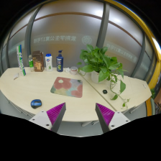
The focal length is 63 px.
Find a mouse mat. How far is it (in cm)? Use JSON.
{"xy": [68, 87], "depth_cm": 52.5}
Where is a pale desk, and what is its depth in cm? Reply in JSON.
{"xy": [29, 87], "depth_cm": 41.9}
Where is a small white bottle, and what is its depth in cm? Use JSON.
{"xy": [49, 61], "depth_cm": 58.0}
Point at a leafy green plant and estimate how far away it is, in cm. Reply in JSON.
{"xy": [103, 63], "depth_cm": 48.9}
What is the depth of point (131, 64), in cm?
88.4
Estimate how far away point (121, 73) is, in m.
0.41
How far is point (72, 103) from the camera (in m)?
0.42
